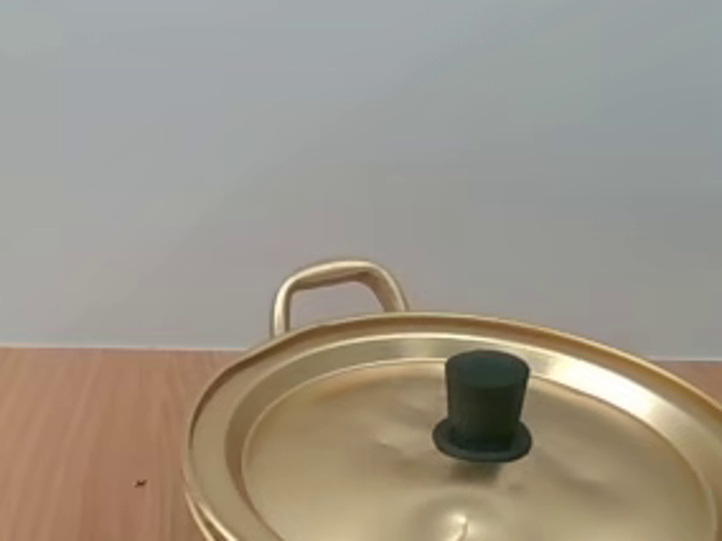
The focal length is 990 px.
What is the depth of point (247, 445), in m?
0.300
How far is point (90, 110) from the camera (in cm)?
43.9
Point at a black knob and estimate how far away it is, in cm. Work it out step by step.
Pixel: (484, 405)
Edge pixels: (481, 349), (481, 460)
Size in pixels = 460 - 349 = 111 px
Actual size ≈ 3.2 cm
Depth = focal length * actual size / size in pixels = 990 * 3.2 / 111 = 28.5 cm
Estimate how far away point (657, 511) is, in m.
0.266
